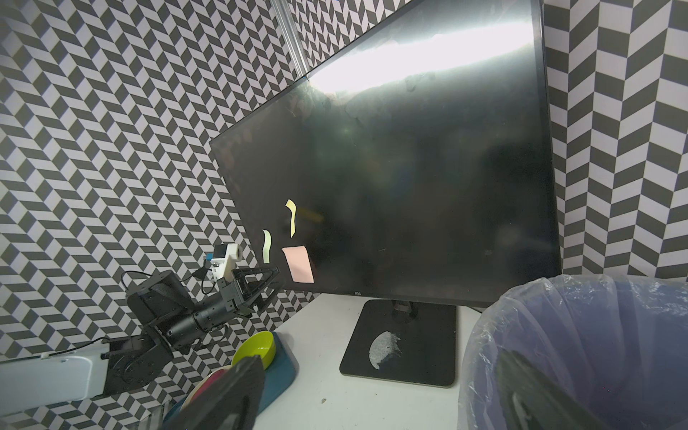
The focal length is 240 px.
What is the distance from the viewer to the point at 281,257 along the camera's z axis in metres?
0.53

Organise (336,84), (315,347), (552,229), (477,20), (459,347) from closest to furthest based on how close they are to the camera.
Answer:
(477,20), (552,229), (336,84), (459,347), (315,347)

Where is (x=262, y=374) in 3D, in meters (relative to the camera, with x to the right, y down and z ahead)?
(-0.040, 0.059, 0.101)

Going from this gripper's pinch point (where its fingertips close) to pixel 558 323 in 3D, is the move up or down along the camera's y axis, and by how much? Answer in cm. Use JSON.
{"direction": "down", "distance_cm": 3.8}

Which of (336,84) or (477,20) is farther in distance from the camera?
(336,84)

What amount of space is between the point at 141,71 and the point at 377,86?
56.3 cm

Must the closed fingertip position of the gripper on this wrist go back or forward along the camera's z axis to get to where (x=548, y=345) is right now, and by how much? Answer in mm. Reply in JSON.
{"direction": "forward", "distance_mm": 129}

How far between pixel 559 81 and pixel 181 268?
81.9 centimetres

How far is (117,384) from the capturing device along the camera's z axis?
1.120 ft

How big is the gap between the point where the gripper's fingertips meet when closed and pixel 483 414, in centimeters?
12.6

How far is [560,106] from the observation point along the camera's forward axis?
311 millimetres

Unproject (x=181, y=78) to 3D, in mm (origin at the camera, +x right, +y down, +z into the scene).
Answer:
(-411, -314, 557)

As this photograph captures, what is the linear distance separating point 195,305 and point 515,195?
49.7cm

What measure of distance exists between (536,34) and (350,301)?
2.114 feet

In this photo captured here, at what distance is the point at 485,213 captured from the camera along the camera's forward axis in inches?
10.88

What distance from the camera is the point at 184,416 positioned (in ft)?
0.23

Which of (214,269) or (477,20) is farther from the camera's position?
(214,269)

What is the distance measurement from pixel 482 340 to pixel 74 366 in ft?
1.62

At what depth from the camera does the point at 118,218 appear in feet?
1.74

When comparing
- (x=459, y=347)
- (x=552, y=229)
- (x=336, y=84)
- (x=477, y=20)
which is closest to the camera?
(x=477, y=20)

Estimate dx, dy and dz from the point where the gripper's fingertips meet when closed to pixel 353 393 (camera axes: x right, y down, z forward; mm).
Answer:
(-15, 263, 381)

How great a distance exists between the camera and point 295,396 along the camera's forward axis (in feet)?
1.69

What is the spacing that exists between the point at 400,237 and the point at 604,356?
0.23m

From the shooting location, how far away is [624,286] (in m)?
0.21

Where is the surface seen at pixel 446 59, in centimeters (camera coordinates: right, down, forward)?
(8.9, -15.4, 24.2)

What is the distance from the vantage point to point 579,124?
0.30 m

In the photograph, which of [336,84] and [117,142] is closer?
[336,84]
